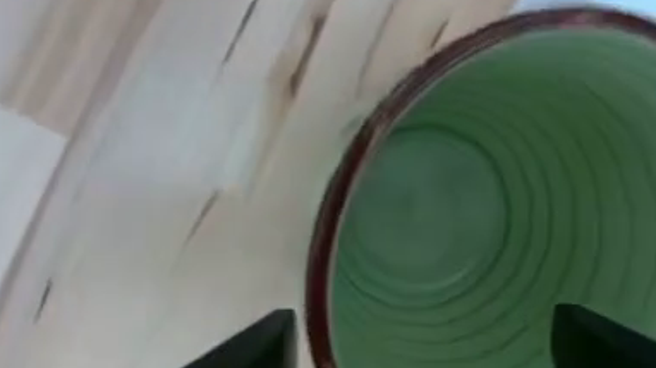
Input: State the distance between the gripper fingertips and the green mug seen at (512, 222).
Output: ~8.0 centimetres
